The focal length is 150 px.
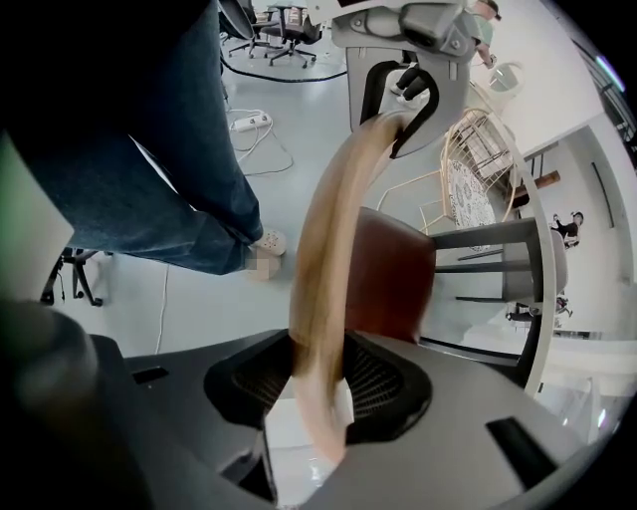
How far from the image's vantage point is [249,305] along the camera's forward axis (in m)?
0.727

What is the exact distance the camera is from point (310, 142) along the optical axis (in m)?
0.892

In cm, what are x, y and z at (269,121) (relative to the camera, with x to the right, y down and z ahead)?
(-35.7, -94.7, 81.2)

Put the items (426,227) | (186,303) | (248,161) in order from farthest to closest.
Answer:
(426,227) > (248,161) > (186,303)

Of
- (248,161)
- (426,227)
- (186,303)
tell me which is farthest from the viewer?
(426,227)

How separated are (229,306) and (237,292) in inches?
3.46

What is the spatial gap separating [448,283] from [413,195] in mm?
733

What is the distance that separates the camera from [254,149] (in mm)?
824

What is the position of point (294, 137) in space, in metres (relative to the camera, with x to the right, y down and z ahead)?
(-0.180, -0.820, 0.878)

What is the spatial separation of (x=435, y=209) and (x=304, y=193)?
3.369ft

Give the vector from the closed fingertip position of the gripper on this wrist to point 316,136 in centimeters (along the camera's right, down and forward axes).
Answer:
(-2.1, -90.3, 80.0)

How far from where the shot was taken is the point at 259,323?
0.722 meters

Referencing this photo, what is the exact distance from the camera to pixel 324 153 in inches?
35.42

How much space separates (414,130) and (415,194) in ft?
3.748

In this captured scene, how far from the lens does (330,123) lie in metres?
0.946

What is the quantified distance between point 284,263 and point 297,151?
2.410 feet

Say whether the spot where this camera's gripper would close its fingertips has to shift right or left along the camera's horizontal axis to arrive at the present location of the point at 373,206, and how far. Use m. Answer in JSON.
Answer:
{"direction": "right", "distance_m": 0.348}

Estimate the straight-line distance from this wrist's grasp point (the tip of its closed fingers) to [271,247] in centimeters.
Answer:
70.9

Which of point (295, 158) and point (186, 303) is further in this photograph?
point (295, 158)

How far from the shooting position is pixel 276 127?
34.05 inches

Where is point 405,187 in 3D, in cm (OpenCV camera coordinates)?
(63.5, -50.4, 96.7)

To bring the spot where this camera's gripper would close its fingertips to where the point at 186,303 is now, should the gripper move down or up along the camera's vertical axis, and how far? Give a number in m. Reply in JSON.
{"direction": "down", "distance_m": 0.212}

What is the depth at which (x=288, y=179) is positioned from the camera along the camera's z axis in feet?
2.758

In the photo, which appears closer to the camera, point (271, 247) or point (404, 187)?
point (271, 247)

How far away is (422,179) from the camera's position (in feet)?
3.339

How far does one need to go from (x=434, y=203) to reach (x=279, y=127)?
1.326 meters

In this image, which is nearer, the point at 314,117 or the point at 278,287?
the point at 278,287
